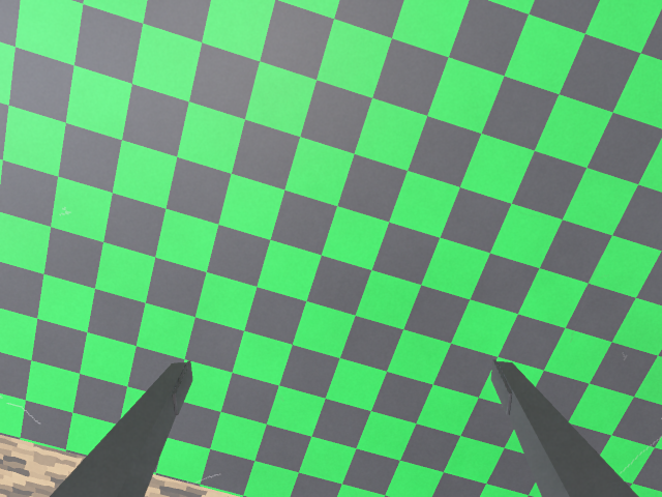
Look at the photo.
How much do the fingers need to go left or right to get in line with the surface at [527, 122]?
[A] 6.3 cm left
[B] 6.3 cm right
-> [B] 6.3 cm right
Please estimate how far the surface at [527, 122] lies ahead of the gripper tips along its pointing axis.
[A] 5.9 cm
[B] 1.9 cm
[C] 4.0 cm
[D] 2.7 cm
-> [A] 5.9 cm
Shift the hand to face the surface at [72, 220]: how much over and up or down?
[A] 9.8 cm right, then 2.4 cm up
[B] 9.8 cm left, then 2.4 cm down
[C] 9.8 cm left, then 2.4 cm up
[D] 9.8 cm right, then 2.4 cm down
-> [C] 9.8 cm left, then 2.4 cm up
